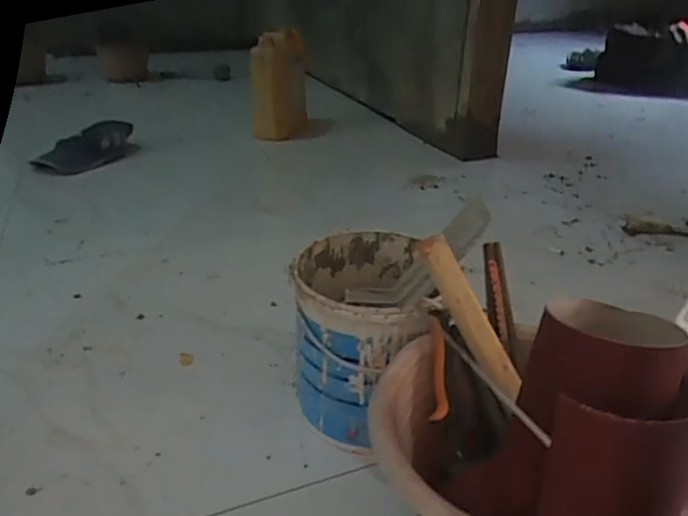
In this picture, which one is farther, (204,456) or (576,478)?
(204,456)

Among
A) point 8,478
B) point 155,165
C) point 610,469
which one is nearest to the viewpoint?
point 610,469

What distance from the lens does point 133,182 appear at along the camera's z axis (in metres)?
1.330

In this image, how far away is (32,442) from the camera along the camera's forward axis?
63.1 centimetres

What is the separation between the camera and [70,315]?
0.856 m

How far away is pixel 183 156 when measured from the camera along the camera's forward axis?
4.661ft

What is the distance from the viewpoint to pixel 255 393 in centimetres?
70.2

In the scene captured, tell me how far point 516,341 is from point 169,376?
1.429 ft

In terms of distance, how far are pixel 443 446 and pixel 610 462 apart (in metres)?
0.188

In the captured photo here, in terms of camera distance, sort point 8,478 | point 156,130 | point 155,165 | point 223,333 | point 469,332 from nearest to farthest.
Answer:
point 469,332 → point 8,478 → point 223,333 → point 155,165 → point 156,130

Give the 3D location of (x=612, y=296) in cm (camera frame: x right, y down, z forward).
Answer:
(50.5, 7.2, 105.7)

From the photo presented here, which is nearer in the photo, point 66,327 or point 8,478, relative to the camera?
point 8,478

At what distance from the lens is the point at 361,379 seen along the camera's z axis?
56.8cm

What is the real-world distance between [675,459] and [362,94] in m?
1.801

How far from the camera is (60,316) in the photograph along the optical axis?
86.0cm

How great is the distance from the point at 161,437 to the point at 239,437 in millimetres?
87

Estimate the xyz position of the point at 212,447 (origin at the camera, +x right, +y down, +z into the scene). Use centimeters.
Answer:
(-14.5, 20.9, 62.1)

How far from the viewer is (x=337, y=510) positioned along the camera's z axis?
0.554m

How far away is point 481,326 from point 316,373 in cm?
19.3

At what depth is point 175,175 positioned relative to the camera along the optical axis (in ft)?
4.443

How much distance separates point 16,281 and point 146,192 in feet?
1.330

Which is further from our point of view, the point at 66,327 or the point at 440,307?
the point at 66,327

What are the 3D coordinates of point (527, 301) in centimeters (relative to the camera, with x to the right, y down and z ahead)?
(30.5, 7.2, 93.3)
